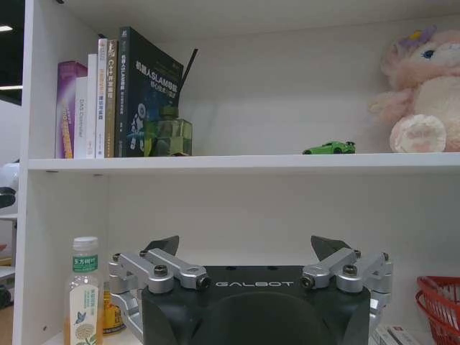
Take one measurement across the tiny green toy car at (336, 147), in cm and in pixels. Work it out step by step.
True span ~ 6.7 cm
Opposite edges: (310, 148), (354, 147)
Span in the image = sqrt((354 - 310)**2 + (148 - 147)**2) = 44 px
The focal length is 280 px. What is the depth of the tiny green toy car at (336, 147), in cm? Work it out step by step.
Distance = focal length * true span / span in the image = 280 * 6.7 / 44 = 42.6 cm
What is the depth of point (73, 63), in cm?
55.9
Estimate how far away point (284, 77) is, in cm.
65.5
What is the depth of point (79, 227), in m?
0.63
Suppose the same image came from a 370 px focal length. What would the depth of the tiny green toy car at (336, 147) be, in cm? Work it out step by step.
Distance = focal length * true span / span in the image = 370 * 6.7 / 44 = 56.3 cm
